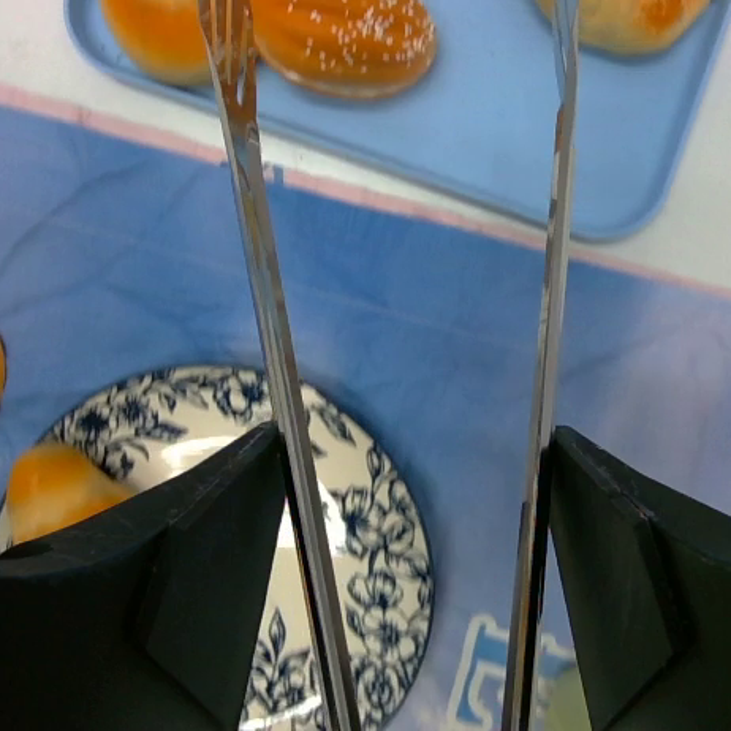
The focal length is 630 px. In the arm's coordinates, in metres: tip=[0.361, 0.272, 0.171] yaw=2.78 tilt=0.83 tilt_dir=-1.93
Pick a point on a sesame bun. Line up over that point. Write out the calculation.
Sesame bun: at (342, 27)
Spot straight below the gripper: (419, 382)
Gap right in the picture: about -0.031 m
Gap up in the picture: about 0.152 m
Picture right, in the arm's axes = (cos(yaw), sin(yaw)) = (cos(2.78), sin(2.78)) = (-0.935, 0.354)
Picture up, in the arm's axes = (-sin(yaw), cos(yaw)) = (-0.354, -0.935)
Move = gap right * picture right + gap up * picture up = -0.031 * (-0.935, 0.354) + 0.152 * (-0.354, -0.935) = (-0.025, -0.153) m
Target = tip + move = (0.361, 0.272) + (-0.025, -0.153) = (0.336, 0.119) m
Distance to move = sqrt((-0.025)^2 + (-0.153)^2) = 0.155 m
Lined up before the move (within 0.02 m)? 0.155 >= 0.02, so no
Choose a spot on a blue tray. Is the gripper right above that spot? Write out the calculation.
Blue tray: at (497, 130)
Spot straight below the gripper: (419, 382)
Gap right in the picture: about 0.039 m
Gap up in the picture: about 0.124 m
Picture right, in the arm's axes = (cos(yaw), sin(yaw)) = (cos(2.78), sin(2.78)) = (-0.935, 0.354)
Picture up, in the arm's axes = (-sin(yaw), cos(yaw)) = (-0.354, -0.935)
Move = gap right * picture right + gap up * picture up = 0.039 * (-0.935, 0.354) + 0.124 * (-0.354, -0.935) = (-0.080, -0.102) m
Target = tip + move = (0.361, 0.272) + (-0.080, -0.102) = (0.281, 0.170) m
Distance to move = sqrt((-0.080)^2 + (-0.102)^2) = 0.130 m
Lined up (within 0.02 m)? 0.130 >= 0.02, so no
